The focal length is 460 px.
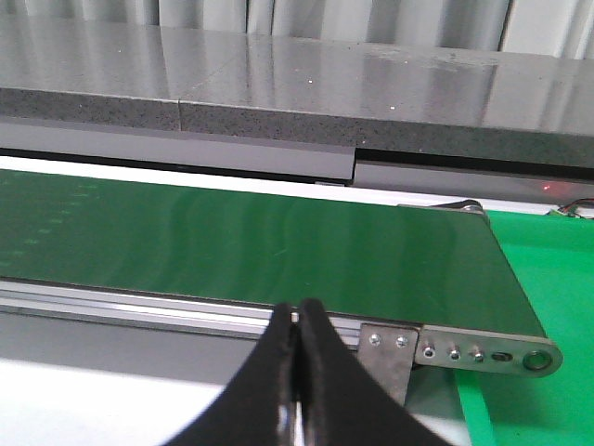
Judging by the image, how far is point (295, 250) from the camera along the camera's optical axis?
33.4 centimetres

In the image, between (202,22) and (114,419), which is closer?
(114,419)

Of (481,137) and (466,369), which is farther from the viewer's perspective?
(481,137)

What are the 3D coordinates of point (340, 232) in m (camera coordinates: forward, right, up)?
(0.359, 0.036, -0.016)

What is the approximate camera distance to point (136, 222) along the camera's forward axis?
0.36 meters

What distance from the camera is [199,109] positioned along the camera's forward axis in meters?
0.56

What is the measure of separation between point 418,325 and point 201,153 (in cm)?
40.3

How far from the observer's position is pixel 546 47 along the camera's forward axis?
3.431 ft

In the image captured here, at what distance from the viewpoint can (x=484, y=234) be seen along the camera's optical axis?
368 mm

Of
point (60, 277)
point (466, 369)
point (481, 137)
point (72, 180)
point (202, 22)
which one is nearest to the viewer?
point (466, 369)

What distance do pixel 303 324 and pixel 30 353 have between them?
30.8 cm

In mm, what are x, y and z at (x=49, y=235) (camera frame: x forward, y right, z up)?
(335, -178, -17)

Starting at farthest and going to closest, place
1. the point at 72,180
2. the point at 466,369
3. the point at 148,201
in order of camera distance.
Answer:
the point at 72,180 > the point at 148,201 > the point at 466,369

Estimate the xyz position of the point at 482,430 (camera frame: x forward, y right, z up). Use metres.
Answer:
(0.263, 0.108, -0.125)

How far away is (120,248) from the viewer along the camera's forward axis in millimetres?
325

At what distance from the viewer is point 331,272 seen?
31.2 centimetres

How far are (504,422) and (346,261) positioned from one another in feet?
0.47

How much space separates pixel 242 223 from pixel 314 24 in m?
0.85

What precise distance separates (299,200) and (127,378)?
0.19 metres

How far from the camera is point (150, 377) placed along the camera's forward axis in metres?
0.32

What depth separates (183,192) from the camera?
40.6 centimetres

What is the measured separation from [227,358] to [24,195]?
0.721 ft

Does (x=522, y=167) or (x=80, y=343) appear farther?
(x=522, y=167)
